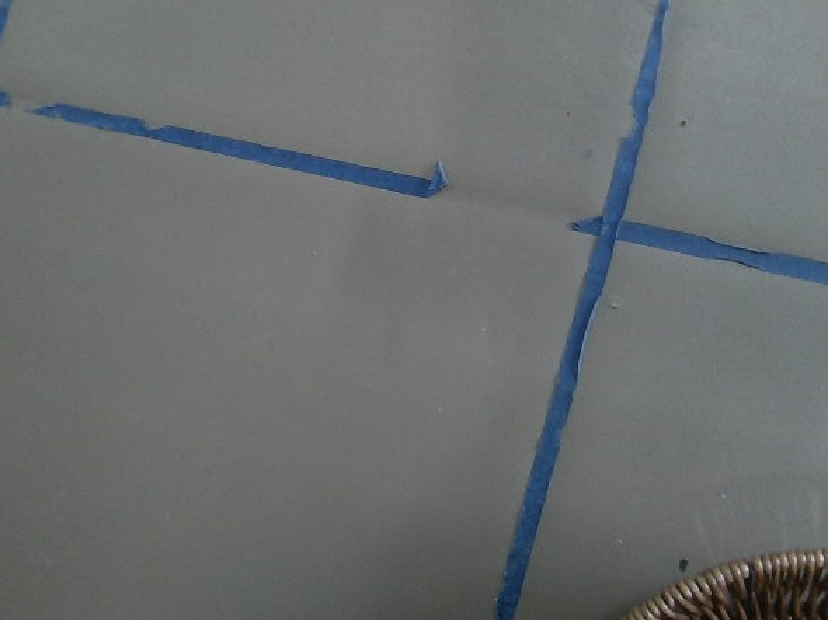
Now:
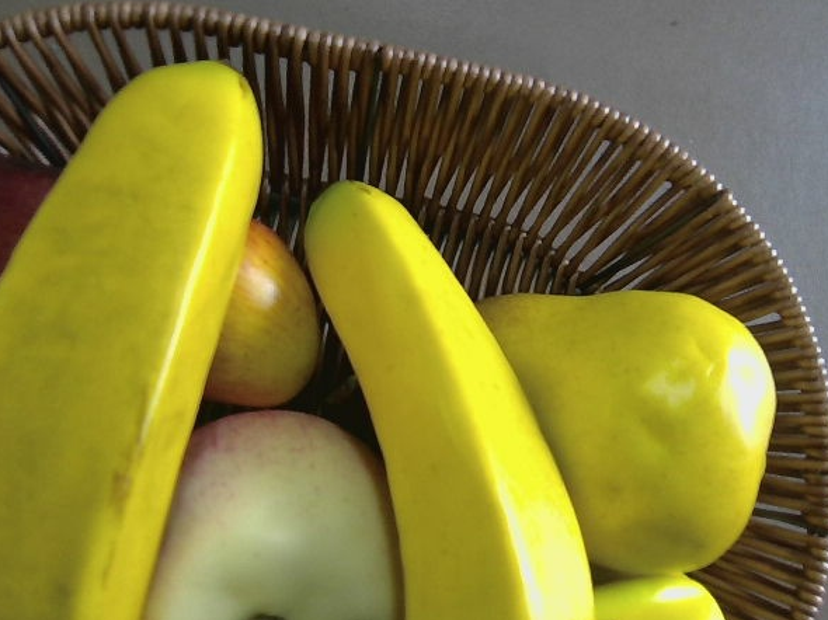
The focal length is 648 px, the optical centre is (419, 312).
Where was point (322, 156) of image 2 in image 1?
out of view
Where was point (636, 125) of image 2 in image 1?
out of view
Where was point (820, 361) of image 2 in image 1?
out of view
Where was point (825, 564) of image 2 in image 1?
out of view
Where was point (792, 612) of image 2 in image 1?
out of view
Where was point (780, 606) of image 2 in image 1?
out of view
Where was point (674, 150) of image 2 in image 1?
out of view
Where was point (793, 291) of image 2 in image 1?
out of view
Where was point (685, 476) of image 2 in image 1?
out of view
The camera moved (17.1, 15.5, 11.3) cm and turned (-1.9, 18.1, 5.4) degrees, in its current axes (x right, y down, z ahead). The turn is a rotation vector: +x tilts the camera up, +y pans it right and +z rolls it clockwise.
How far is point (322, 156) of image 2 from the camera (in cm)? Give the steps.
In image 1: out of view, so can't triangulate
Depth by eye ≈ 20.6 cm
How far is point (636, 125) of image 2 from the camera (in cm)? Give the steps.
In image 1: out of view, so can't triangulate
Depth by eye ≈ 18.6 cm
